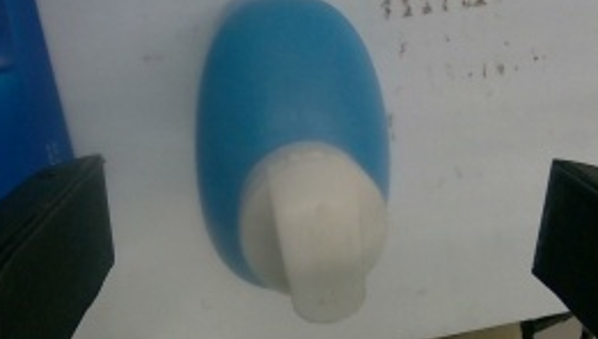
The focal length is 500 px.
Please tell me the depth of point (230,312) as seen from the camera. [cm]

Maybe 33.1 cm.

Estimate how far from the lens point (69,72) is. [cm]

About 26.6 cm from the camera.

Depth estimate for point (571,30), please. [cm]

Around 30.3 cm.

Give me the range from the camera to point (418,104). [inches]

Maybe 11.9 in.

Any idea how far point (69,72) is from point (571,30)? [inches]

11.6 in

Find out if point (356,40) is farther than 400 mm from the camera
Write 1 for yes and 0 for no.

0

